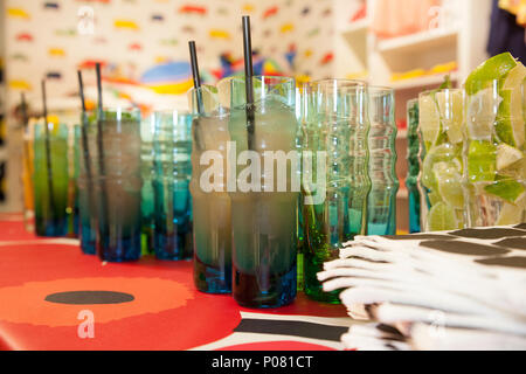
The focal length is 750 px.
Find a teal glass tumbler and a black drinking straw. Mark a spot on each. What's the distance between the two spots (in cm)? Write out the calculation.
Teal glass tumbler: pixel (264, 193), depth ≈ 56.7 cm
Black drinking straw: pixel (101, 147), depth ≈ 74.2 cm
Gap in the image plane ≈ 16.7 cm
Depth gap = 74.2 − 56.7 = 17.5 cm
Total distance = √(gap in the image plane² + depth gap²) = √(16.7² + 17.5²) = 24.2 cm
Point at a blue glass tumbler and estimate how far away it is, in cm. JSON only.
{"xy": [118, 185], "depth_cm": 73.5}
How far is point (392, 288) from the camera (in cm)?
47.2
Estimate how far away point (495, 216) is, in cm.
61.6
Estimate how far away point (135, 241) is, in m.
0.740
